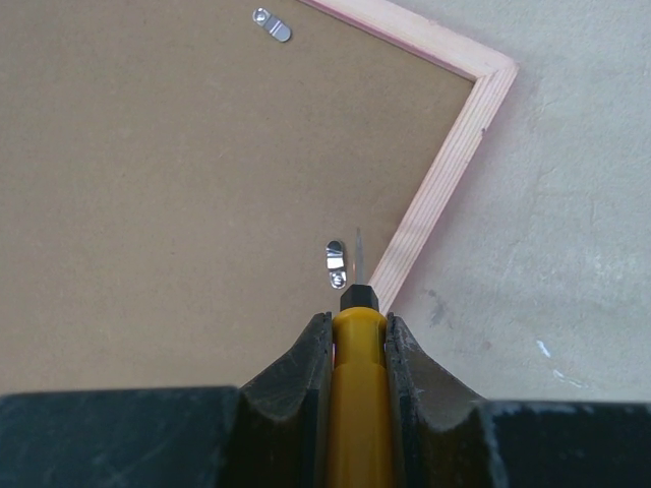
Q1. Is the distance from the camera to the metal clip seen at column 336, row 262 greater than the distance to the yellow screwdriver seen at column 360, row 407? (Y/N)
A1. Y

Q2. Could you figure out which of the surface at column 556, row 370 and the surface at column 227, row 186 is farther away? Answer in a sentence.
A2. Of the surface at column 556, row 370 and the surface at column 227, row 186, the one sitting further away is the surface at column 227, row 186.

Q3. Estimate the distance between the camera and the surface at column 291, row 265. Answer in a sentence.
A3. The z-distance from the camera to the surface at column 291, row 265 is 226 millimetres.

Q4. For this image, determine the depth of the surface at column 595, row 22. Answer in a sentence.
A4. The surface at column 595, row 22 is at a depth of 193 millimetres.

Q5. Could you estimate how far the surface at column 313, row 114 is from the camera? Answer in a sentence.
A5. Seen from the camera, the surface at column 313, row 114 lies at a depth of 227 millimetres.

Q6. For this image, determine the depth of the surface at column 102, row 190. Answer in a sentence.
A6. The estimated depth of the surface at column 102, row 190 from the camera is 251 millimetres.

